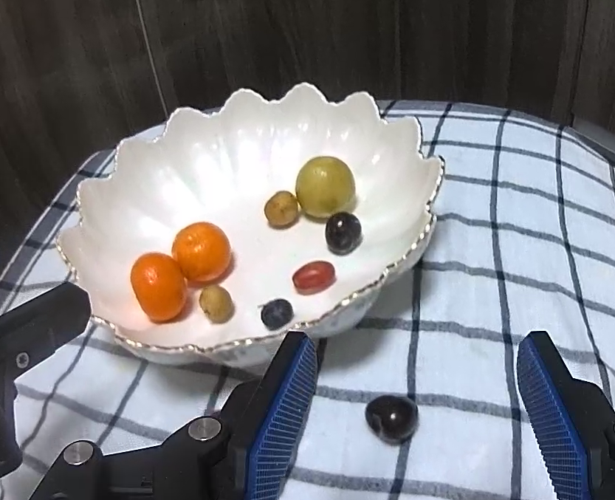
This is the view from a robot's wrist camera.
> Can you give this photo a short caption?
A robot gripper reaches toward a dark, round fruit on a checked cloth beside a scalloped white bowl of fruit.
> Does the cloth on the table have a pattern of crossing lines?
Yes, the cloth has dark lines crossing over a pale background.
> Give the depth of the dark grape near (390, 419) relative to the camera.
0.218 m
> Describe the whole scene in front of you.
A white bowl with a scalloped, gold-trimmed rim sits on a table covered by a pale checked cloth, holding orange, green, brownish, red and dark fruit-like items. One more dark, shiny item lies on the cloth between the blue-padded jaws of your gripper. Behind the table is a dark surface with a wood-grain look.
